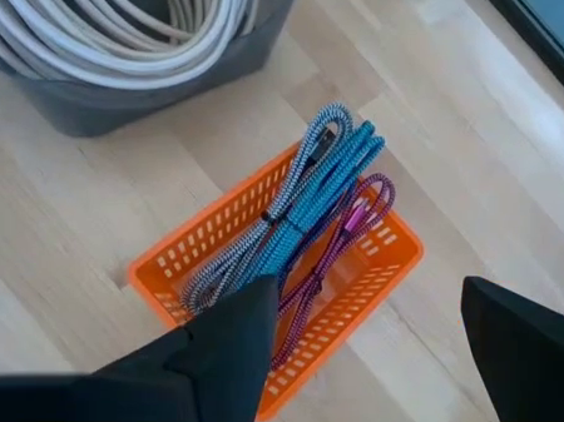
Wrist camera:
In image space from the wrist cam, does the gripper go up or down toward the grey bin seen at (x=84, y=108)? -> up
Does the end effector need a leftward or rightward shift to align with the orange basket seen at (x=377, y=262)? -> right
Measured only along the gripper's pointing direction, how far away from the fingertips is the grey bin, in mm? Roughly is fine. -> approx. 173 mm
Is the gripper going to be short of the orange basket even after moving 300 mm in the direction it points? True or false? -> false
Should the TCP slide left or right to align with the grey bin? -> left
